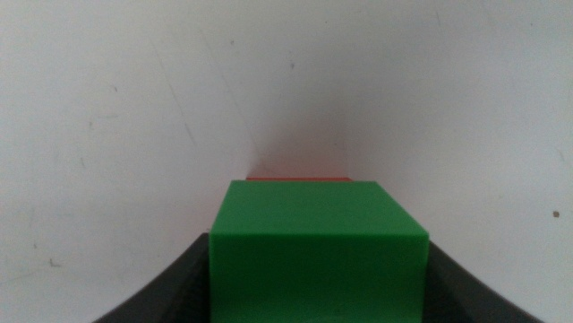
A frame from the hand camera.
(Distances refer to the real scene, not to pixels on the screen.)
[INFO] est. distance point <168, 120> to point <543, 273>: 19.8 centimetres
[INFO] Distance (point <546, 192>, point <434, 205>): 5.6 centimetres
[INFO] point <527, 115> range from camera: 19.6 centimetres
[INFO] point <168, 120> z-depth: 18.5 centimetres
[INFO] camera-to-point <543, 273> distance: 20.3 centimetres
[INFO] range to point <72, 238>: 18.9 centimetres
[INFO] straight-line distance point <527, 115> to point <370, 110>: 7.7 centimetres
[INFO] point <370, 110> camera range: 19.1 centimetres
